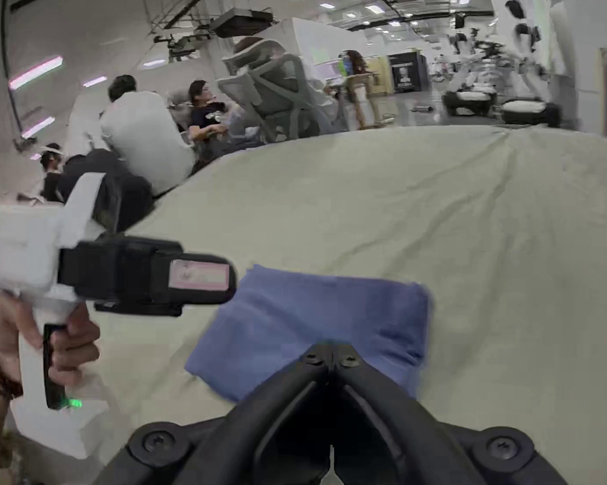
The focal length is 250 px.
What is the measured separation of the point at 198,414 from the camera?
209 mm

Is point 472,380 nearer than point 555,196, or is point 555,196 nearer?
point 472,380

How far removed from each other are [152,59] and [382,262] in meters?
7.903

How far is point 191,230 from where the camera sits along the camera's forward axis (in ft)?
2.009

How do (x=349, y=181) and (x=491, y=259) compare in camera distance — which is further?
(x=349, y=181)

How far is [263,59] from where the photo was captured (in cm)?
94.5

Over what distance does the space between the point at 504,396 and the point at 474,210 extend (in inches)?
11.66

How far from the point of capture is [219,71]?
611.8 centimetres

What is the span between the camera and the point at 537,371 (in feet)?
0.425

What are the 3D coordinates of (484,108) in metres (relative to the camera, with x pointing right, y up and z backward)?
(2.388, 1.820, -2.396)

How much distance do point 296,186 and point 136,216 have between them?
74.3 cm

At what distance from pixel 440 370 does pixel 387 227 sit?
0.788 feet

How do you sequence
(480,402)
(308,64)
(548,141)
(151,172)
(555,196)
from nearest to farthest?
(480,402) < (555,196) < (548,141) < (308,64) < (151,172)

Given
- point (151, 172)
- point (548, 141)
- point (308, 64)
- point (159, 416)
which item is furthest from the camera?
point (151, 172)

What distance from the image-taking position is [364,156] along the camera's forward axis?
0.685 m

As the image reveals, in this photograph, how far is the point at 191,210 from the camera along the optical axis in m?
0.753

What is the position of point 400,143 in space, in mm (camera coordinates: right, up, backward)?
(302, 316, -708)

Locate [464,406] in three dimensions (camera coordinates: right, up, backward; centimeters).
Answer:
(12.4, -13.6, -14.3)

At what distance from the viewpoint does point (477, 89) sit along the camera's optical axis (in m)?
2.534

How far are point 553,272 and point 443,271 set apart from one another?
0.485 feet

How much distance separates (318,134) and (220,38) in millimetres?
7251

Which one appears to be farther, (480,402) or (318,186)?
(318,186)

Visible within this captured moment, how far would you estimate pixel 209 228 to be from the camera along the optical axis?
0.583 meters
